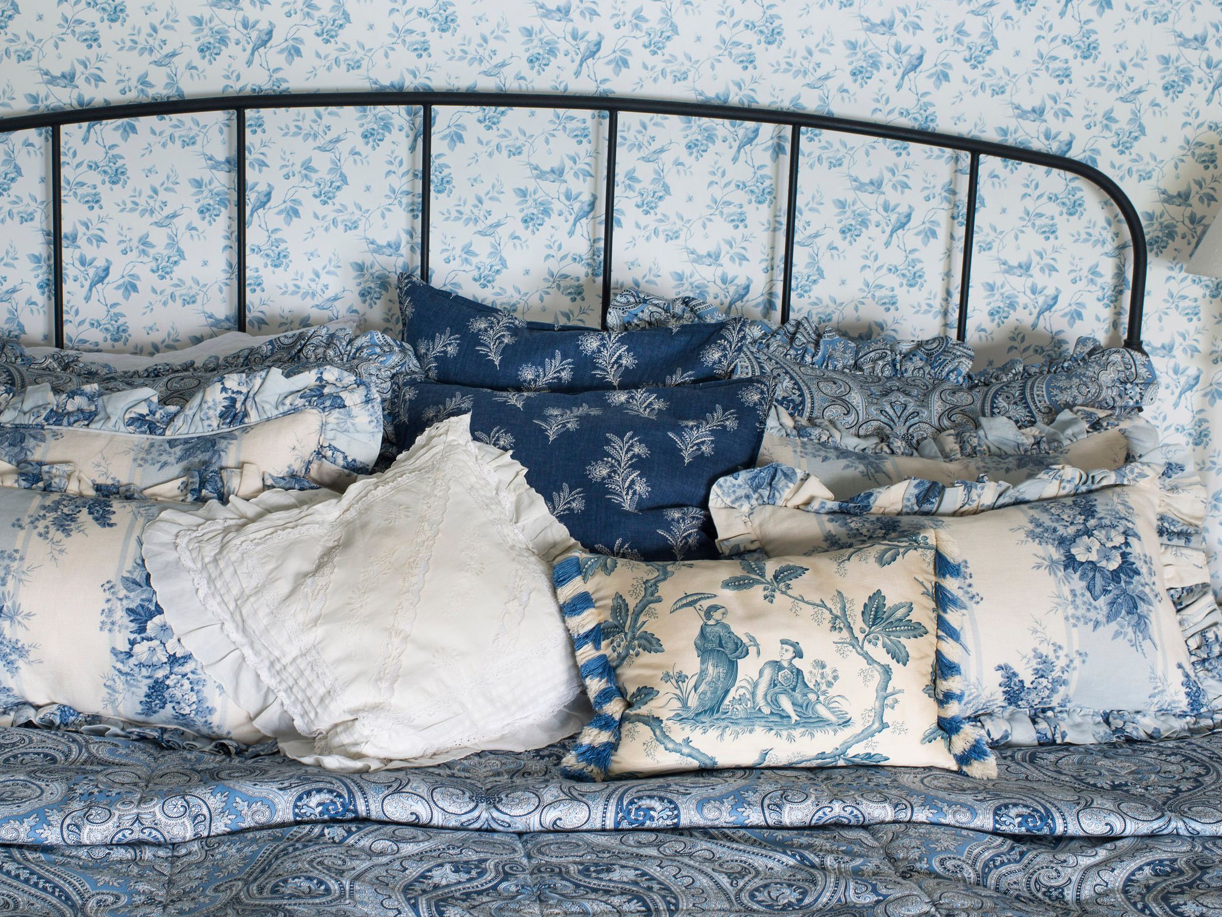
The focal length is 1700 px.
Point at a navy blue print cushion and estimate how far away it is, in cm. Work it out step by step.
Pixel: (614, 455)
Edges: (396, 420), (751, 467)
Apparent span = sqrt((751 - 396)^2 + (467 - 420)^2) = 358 px
True span ≈ 41.8 cm
Distance = focal length * true span / apparent span = 1700 * 41.8 / 358 = 198.5 cm
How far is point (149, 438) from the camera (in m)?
1.971
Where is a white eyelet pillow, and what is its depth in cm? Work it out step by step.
Pixel: (384, 609)
Edges: (153, 578), (566, 631)
Apparent span = sqrt((566 - 153)^2 + (631 - 578)^2) = 416 px
True span ≈ 44.3 cm
Distance = focal length * true span / apparent span = 1700 * 44.3 / 416 = 181.0 cm
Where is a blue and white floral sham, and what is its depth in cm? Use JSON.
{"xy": [115, 374], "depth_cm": 217.4}
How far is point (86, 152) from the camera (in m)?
2.273
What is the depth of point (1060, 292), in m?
2.356
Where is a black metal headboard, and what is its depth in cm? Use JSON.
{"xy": [425, 178], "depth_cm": 225.0}
